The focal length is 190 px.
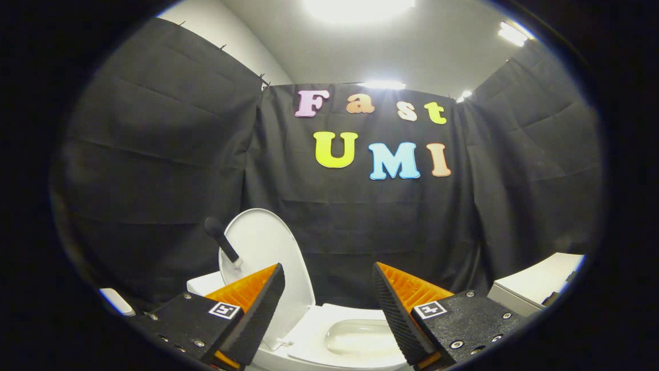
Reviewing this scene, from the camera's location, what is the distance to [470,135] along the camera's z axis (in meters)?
1.110

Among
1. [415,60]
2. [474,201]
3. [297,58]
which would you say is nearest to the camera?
[474,201]

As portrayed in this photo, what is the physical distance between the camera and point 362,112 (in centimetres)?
135.1

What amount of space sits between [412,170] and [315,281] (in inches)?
42.83

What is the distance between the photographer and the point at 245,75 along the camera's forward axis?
113.9 centimetres

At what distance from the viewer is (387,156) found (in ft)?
4.042

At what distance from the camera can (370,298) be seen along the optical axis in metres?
1.036

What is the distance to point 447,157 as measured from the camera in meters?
1.179

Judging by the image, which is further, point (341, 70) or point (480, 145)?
point (341, 70)

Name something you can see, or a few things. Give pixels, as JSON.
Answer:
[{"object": "dark handle", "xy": [221, 239]}, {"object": "white toilet", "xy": [334, 351]}]

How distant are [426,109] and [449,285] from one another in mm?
1631

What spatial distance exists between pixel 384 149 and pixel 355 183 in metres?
0.353

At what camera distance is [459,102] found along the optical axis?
125.0 cm

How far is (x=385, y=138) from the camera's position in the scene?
4.161 ft

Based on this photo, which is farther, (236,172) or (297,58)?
(297,58)

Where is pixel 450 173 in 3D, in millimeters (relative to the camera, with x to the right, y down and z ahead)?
(883, -101, 1152)

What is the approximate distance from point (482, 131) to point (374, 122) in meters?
0.873

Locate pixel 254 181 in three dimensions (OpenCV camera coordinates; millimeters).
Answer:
(-515, -34, 1201)
